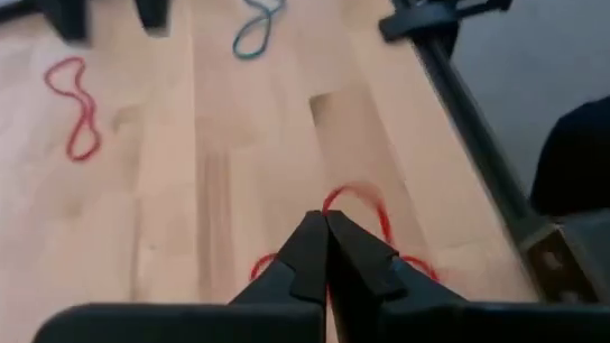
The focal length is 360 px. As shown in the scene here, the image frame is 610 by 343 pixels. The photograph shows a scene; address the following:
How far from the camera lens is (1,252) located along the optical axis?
10.35 inches

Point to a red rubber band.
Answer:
(360, 203)

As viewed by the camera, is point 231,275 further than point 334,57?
No

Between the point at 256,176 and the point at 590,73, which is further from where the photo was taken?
the point at 590,73

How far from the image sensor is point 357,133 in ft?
0.854

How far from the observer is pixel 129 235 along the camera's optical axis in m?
0.251

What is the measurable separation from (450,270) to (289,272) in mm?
163

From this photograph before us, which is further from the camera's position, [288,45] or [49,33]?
[49,33]

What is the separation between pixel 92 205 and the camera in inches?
10.62

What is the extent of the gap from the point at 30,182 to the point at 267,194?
0.210m

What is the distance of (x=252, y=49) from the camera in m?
0.324

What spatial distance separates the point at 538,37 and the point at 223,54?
131.2cm

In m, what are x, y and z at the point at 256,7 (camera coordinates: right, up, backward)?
(-0.048, 0.162, -0.355)

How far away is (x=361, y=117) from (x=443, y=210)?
88mm

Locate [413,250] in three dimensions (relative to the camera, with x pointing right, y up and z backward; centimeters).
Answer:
(6.2, -4.6, -21.3)

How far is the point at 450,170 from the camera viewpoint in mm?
233

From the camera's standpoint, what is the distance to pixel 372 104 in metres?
0.270

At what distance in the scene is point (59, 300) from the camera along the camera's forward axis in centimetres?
23.5
